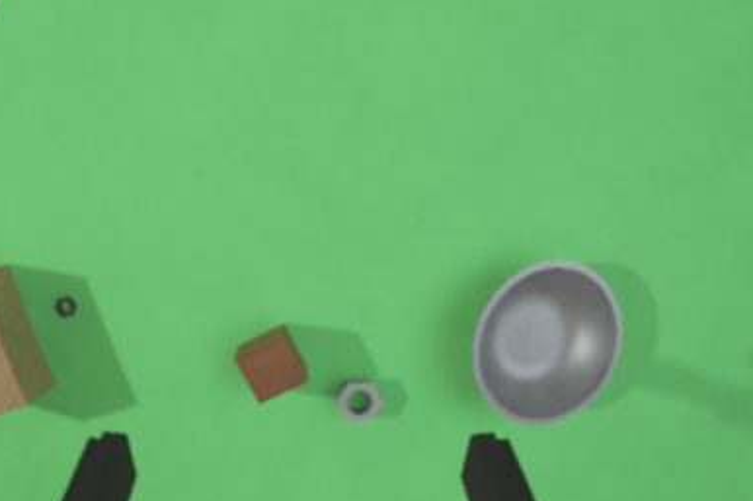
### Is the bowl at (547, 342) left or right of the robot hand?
Right

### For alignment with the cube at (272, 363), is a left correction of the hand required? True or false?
True

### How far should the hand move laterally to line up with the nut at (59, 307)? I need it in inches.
4.7 inches left

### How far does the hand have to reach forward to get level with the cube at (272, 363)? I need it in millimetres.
108 millimetres

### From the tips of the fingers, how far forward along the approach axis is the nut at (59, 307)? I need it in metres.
0.134 metres

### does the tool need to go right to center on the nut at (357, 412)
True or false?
True

